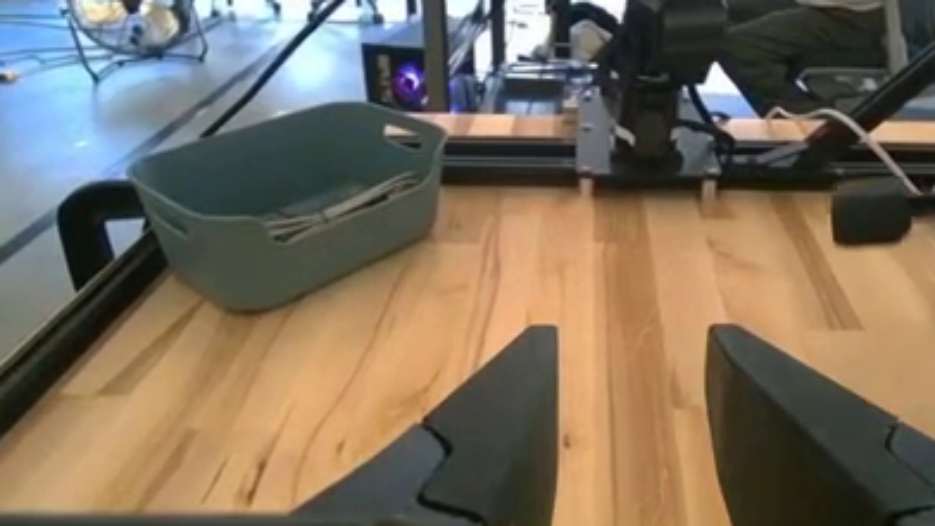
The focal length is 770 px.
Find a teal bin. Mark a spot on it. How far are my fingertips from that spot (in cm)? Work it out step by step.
Where the fingertips would meet: at (638, 366), depth ≈ 11.0 cm
Teal bin: at (284, 201), depth ≈ 63.8 cm
Ahead = object depth − fingertip depth = 63.8 − 11.0 = 52.8 cm
Right of the fingertips ≈ -24.4 cm
Down from the fingertips ≈ -4.4 cm
Distance = √(ahead² + right² + down²) = √(52.8² + (-24.4)² + (-4.4)²) = 58.3 cm
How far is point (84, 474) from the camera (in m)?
0.39
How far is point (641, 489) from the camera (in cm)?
38.2
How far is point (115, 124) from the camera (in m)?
3.18
